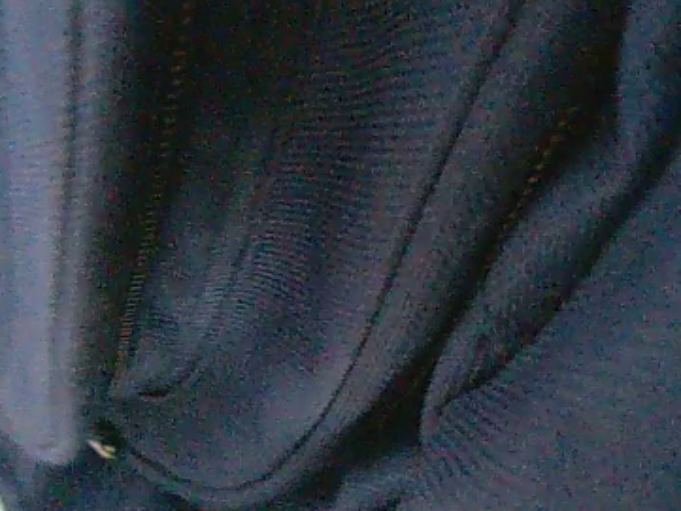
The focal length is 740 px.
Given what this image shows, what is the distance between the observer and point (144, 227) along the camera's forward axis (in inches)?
4.61

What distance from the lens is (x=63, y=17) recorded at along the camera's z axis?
8.7 cm

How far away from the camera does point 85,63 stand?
92 mm

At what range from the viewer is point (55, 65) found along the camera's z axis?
0.307ft

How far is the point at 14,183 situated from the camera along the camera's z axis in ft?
0.397

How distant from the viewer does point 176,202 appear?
114 mm

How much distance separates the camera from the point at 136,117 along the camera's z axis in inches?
3.90

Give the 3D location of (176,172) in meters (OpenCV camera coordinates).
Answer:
(-0.024, -0.012, 0.110)

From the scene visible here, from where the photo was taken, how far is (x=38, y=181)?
113 mm

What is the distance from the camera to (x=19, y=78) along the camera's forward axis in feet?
0.336
